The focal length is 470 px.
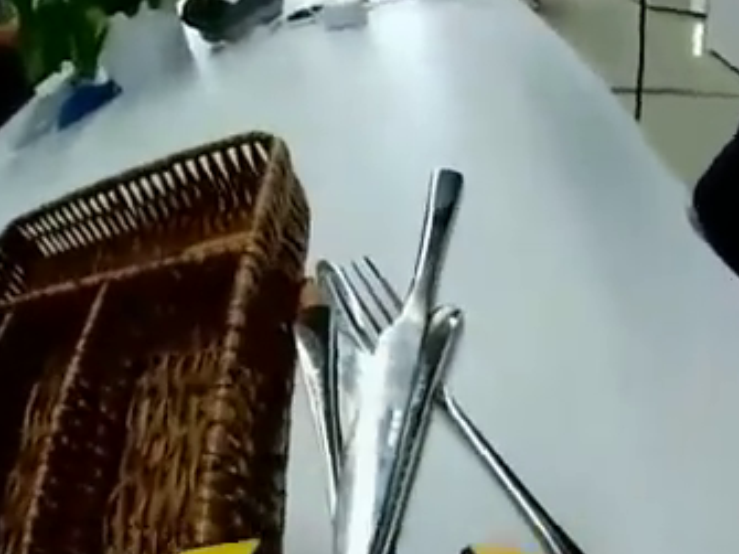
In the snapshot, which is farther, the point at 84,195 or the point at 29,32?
the point at 29,32

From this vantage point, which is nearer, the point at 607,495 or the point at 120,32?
the point at 607,495

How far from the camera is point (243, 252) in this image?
0.186 meters

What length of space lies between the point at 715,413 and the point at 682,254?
8.9 cm

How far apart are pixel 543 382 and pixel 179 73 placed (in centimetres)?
62.0

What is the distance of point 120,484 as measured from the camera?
17.0 centimetres

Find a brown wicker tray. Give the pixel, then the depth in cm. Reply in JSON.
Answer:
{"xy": [58, 433], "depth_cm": 15.0}

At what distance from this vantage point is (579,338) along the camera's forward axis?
0.608 feet

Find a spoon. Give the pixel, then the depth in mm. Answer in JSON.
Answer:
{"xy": [404, 444], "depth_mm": 170}

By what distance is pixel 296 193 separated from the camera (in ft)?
0.839

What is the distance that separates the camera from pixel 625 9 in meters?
2.346

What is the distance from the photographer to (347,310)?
0.219m

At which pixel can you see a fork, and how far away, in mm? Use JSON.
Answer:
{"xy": [504, 488], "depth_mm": 152}

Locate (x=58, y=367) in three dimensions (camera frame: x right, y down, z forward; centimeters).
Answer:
(-18.2, 4.9, 22.5)

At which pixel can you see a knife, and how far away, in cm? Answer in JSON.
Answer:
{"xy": [429, 224], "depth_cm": 24.8}

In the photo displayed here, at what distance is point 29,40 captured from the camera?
444 mm

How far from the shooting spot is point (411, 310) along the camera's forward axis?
210mm

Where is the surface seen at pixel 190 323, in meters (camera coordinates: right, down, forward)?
(-0.089, 0.022, 0.220)

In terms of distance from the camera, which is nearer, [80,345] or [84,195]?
[80,345]

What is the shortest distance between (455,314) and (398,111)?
0.658 feet

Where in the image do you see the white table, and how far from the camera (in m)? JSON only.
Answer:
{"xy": [632, 367], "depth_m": 0.170}

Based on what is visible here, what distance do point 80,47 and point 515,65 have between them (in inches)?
21.21
